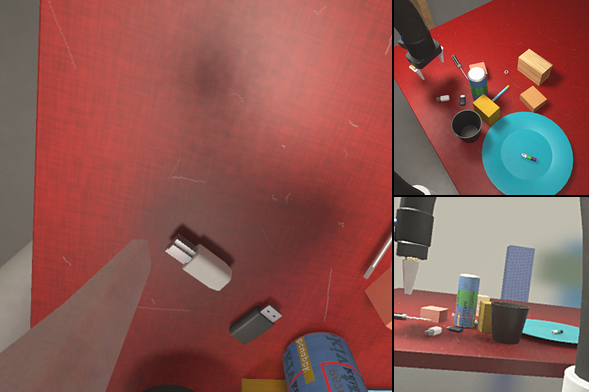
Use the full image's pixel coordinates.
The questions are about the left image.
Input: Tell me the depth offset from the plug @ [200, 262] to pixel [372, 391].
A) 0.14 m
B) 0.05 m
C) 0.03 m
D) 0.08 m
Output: B
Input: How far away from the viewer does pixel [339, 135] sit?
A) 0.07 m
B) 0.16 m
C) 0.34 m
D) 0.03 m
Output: B
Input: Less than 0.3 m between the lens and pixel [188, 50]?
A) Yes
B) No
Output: A
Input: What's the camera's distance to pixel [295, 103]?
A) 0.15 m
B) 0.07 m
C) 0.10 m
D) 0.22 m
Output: A
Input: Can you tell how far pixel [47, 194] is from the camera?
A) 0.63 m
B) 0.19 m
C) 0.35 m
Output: B
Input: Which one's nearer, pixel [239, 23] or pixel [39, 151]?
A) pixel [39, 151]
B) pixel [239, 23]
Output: B
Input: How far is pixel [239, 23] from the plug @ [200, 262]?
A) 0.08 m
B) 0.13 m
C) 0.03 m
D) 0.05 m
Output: B
